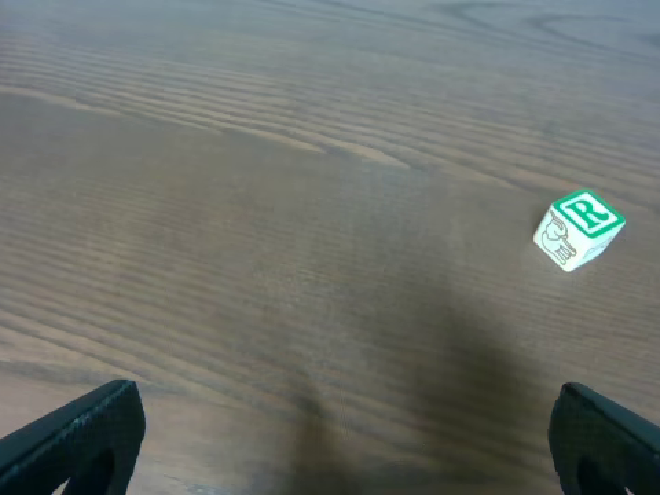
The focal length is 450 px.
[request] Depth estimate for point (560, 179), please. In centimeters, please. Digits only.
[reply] 29.8
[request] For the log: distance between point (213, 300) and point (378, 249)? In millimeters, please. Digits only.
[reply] 97
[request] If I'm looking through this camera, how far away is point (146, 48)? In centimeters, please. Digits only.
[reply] 39.6
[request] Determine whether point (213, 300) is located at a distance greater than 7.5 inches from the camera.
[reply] yes
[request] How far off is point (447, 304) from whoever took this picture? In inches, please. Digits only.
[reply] 9.4
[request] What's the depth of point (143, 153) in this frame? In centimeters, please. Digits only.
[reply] 31.0
